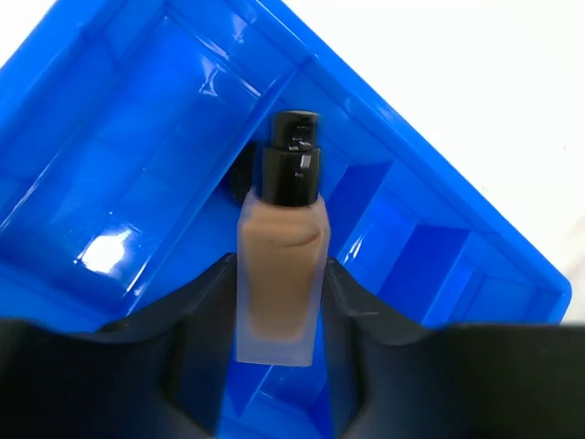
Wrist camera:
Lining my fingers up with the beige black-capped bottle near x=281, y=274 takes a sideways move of 0.1 inches right.
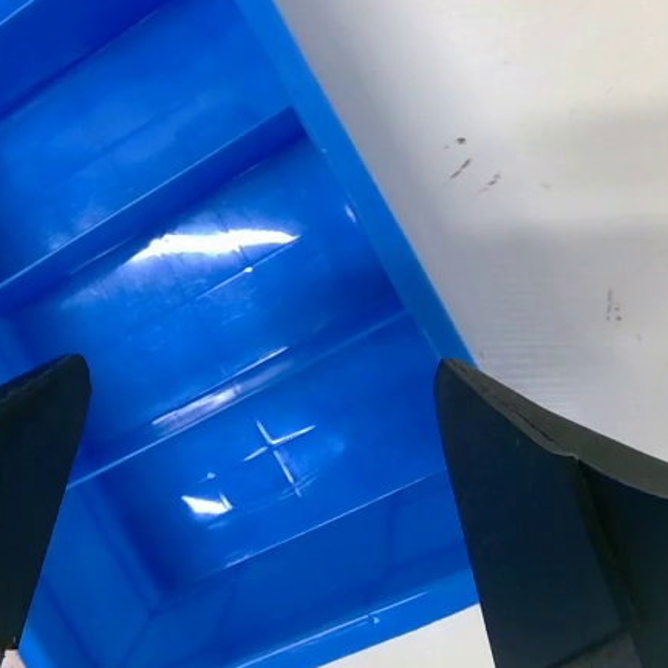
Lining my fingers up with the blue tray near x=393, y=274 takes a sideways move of 1.6 inches right.
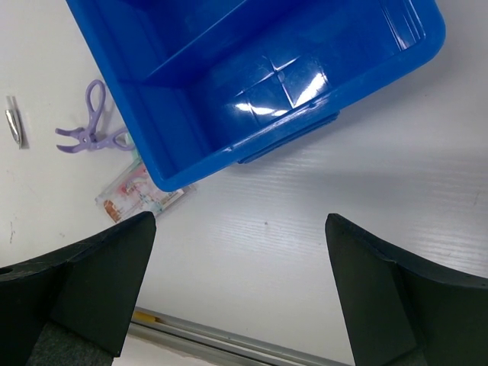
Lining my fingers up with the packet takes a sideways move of 4.5 inches left.
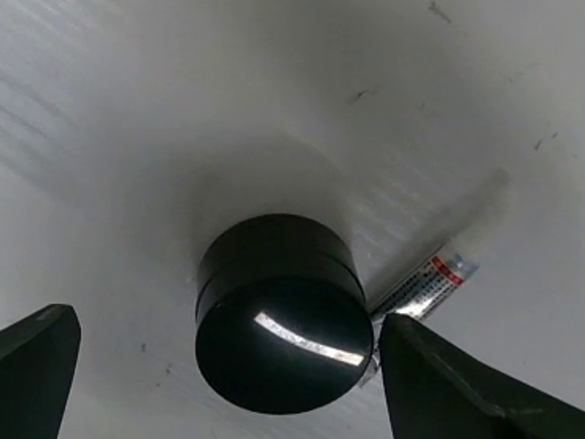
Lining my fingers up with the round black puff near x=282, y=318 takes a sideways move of 0.5 inches right.
